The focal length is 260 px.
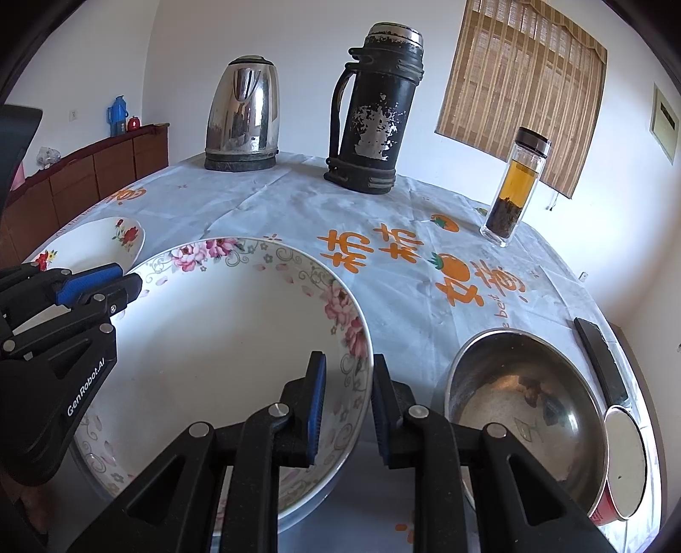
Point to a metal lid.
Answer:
(622, 464)

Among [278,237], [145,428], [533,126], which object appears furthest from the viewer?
[533,126]

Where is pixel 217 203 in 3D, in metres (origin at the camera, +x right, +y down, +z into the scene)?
(-0.174, -0.123, 0.318)

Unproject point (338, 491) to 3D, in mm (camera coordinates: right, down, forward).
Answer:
(-2, 102, 105)

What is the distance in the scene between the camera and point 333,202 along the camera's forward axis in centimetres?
37.3

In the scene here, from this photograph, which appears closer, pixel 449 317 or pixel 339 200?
pixel 449 317

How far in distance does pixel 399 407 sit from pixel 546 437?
11.8 centimetres

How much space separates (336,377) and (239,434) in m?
0.062

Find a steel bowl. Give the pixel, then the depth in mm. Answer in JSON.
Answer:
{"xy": [524, 421], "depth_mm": 115}

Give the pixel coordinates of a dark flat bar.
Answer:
(600, 362)

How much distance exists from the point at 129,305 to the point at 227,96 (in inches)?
17.44

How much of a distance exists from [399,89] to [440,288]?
13.07 inches

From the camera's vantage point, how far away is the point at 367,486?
0.109 m

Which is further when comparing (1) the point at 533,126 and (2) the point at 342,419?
(1) the point at 533,126

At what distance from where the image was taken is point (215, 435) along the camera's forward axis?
0.066 m

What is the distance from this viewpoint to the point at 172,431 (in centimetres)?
10.1

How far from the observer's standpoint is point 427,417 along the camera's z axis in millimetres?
72

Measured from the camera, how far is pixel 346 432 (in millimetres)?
88

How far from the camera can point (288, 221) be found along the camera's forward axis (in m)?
0.305

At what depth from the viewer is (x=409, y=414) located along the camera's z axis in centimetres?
7.5

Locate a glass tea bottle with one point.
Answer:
[515, 187]
